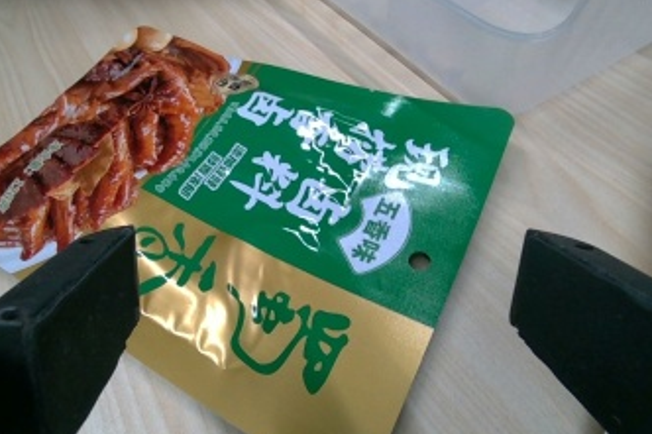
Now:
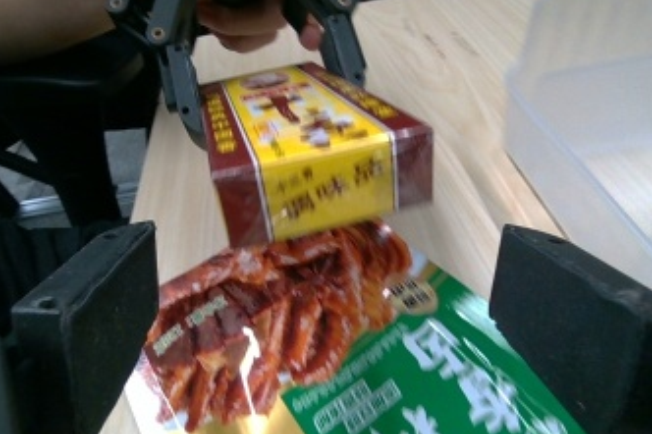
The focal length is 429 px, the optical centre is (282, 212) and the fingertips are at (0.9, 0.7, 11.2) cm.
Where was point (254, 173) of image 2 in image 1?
out of view
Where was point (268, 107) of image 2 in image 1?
out of view
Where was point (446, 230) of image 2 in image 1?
[253, 39]
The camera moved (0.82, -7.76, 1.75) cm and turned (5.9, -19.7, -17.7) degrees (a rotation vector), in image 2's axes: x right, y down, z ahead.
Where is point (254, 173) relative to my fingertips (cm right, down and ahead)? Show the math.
In image 1: out of view, so can't triangulate
Depth by eye ≈ 10.6 cm
Right of the camera = (x - centre x) · depth / focal length = (254 - 282) · 10.6 / 429 = -0.7 cm
Down from the camera = (y - centre y) · depth / focal length = (173 - 212) · 10.6 / 429 = -1.0 cm
Offset = (right, down, depth) - fingertips = (-0.7, -1.0, 10.6) - (0.9, 0.7, 11.2) = (-1.6, -1.7, -0.6) cm
Between the fingers? maybe
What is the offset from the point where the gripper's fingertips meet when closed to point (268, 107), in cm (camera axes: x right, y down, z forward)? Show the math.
In image 1: out of view, so can't triangulate
Depth by eye ≈ 15.0 cm
Right of the camera = (x - centre x) · depth / focal length = (268 - 282) · 15.0 / 429 = -0.5 cm
Down from the camera = (y - centre y) · depth / focal length = (107 - 212) · 15.0 / 429 = -3.7 cm
Offset = (right, down, depth) - fingertips = (-0.5, -3.7, 15.0) - (0.9, 0.7, 11.2) = (-1.4, -4.4, 3.8) cm
Between the fingers? no
